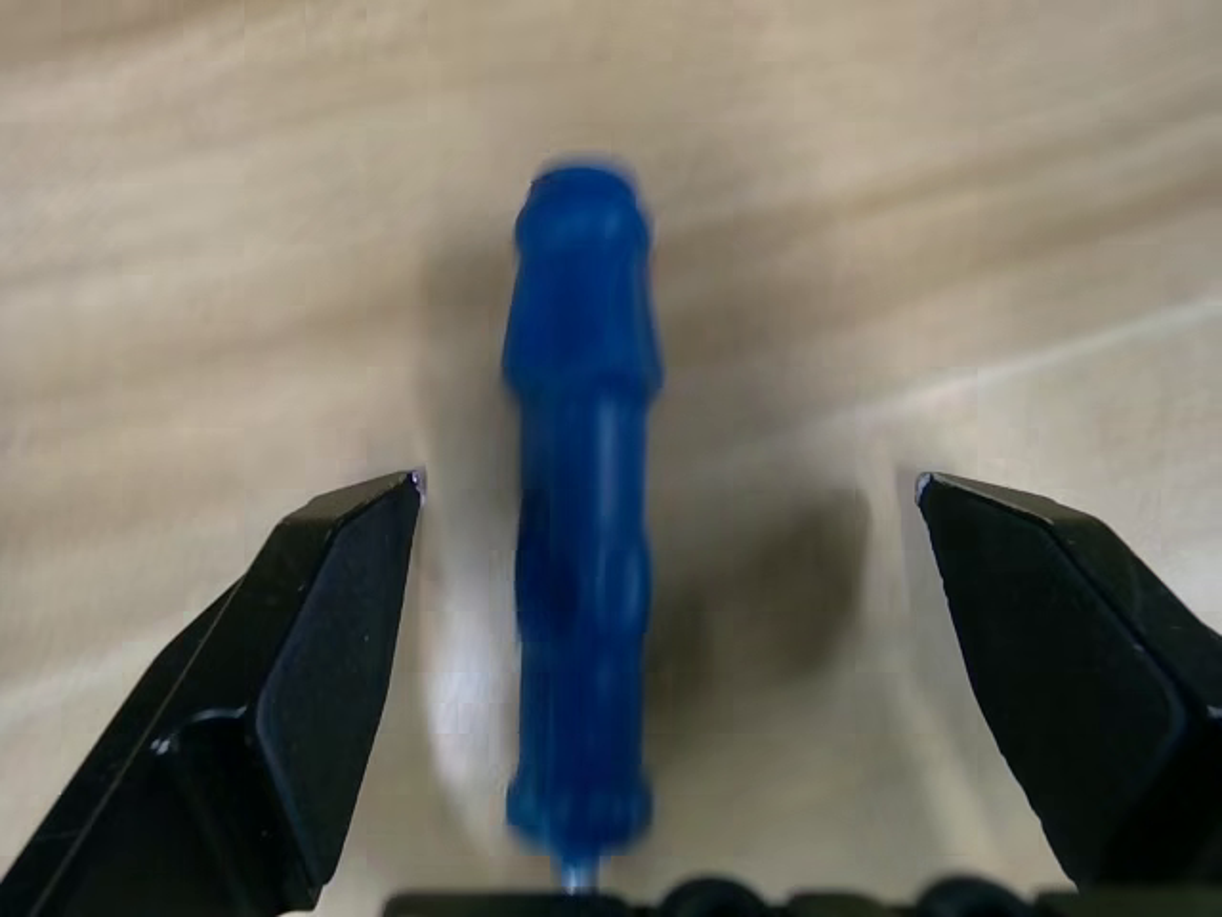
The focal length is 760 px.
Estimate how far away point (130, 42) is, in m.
0.122
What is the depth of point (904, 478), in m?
0.117
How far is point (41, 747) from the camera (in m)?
0.103
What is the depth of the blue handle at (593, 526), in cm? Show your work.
Actual size ≈ 1.6 cm
Opposite edges: (520, 526), (644, 526)
Size in pixels = 644 - 520 = 124 px
Depth = focal length × actual size / size in pixels = 760 × 1.6 / 124 = 9.8 cm
